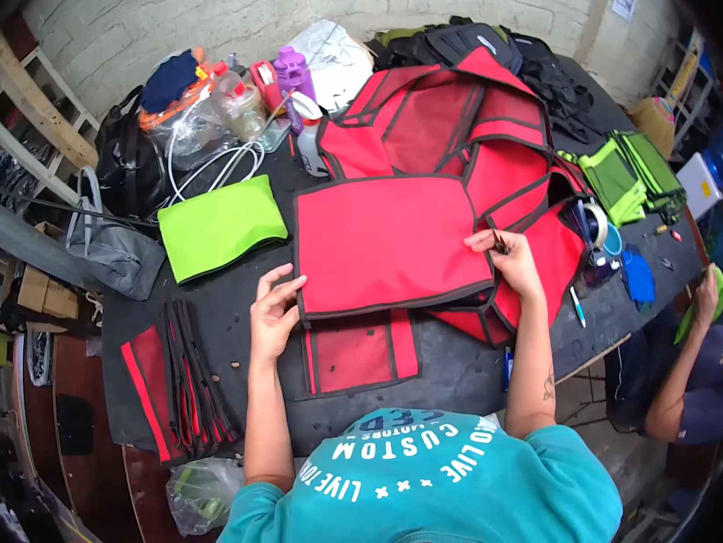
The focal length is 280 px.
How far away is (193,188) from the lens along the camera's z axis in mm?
599

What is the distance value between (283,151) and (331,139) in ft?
0.620

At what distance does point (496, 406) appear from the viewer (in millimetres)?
416

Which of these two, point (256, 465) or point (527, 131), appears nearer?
point (256, 465)

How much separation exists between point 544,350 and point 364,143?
18.20 inches

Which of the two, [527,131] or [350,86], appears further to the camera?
[350,86]

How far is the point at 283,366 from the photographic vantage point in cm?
44.1

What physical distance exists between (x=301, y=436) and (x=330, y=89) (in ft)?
2.554

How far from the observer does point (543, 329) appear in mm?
332

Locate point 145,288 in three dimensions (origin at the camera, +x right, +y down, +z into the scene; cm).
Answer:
(-47.9, 3.9, 48.1)

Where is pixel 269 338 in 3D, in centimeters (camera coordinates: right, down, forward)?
(-12.3, 9.0, 35.4)

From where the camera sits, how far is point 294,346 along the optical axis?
0.457m

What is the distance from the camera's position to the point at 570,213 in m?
0.439

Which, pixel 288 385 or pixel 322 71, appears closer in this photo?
pixel 288 385

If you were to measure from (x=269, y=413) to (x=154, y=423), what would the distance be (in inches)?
11.38

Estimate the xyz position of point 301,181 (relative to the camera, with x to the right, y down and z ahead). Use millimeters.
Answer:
(-130, -196, 577)

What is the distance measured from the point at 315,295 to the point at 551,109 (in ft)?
2.927

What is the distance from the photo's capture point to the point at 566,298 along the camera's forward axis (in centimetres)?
46.0

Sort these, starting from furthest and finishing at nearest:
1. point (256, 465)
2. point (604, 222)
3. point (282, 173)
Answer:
point (282, 173)
point (604, 222)
point (256, 465)

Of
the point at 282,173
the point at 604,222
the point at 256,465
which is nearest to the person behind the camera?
the point at 256,465

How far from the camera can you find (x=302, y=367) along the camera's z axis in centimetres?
44.3

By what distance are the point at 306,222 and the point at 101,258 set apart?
0.429 m

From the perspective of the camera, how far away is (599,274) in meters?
0.384
